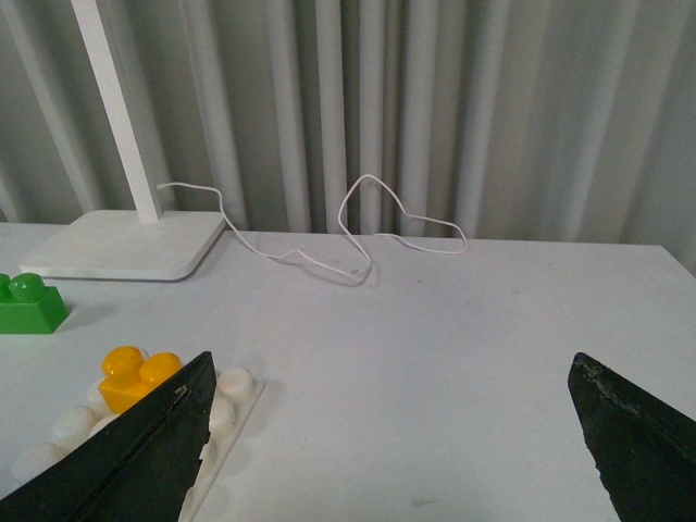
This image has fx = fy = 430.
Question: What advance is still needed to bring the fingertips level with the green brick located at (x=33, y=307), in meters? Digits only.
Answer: 0.252

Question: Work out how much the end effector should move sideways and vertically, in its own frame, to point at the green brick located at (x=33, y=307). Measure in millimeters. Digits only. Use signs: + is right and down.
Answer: -305, 165

